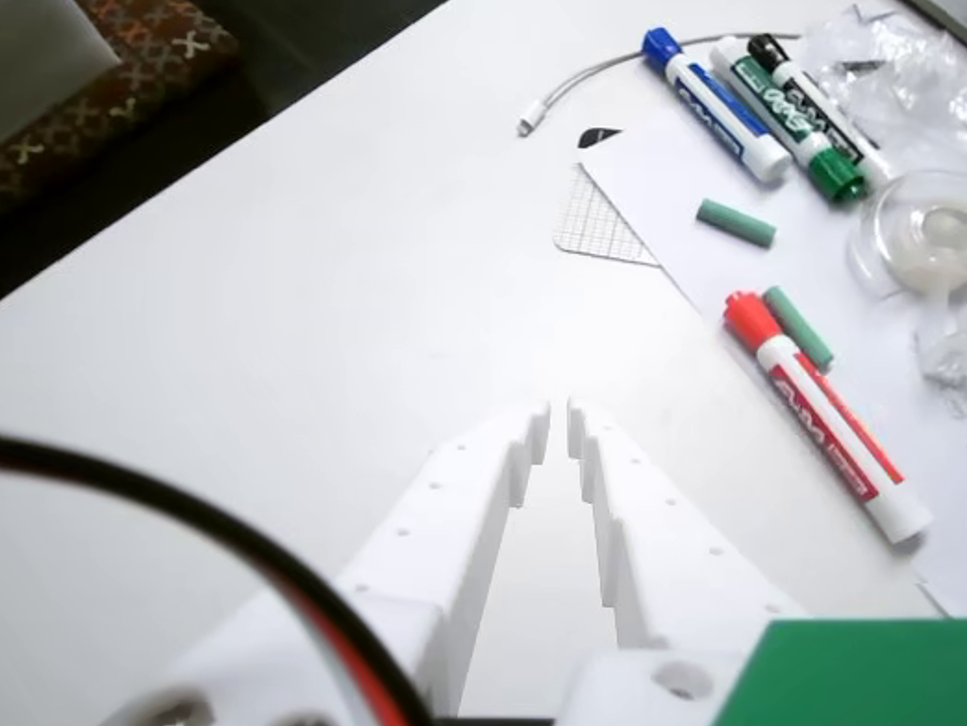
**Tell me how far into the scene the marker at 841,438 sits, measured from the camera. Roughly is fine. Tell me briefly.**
The distance from the camera to the marker at 841,438 is 11 inches.

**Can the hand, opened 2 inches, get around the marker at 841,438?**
Yes

